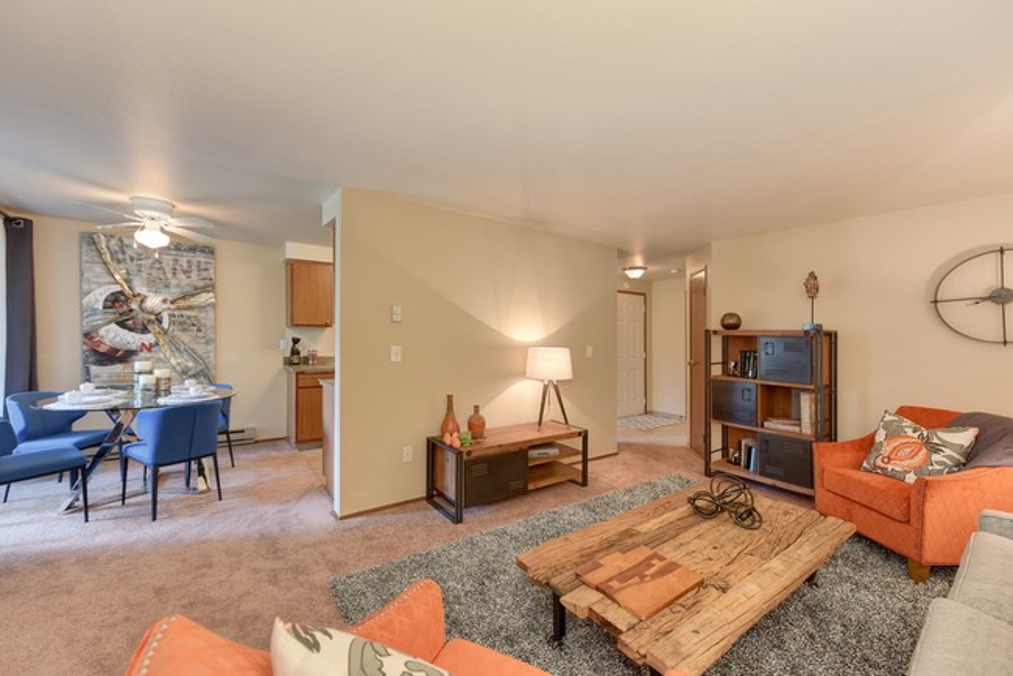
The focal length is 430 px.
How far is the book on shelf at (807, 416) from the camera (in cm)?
344.7
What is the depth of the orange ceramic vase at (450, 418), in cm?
322.7
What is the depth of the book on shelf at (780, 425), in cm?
362.1
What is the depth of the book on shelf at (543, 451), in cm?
368.2
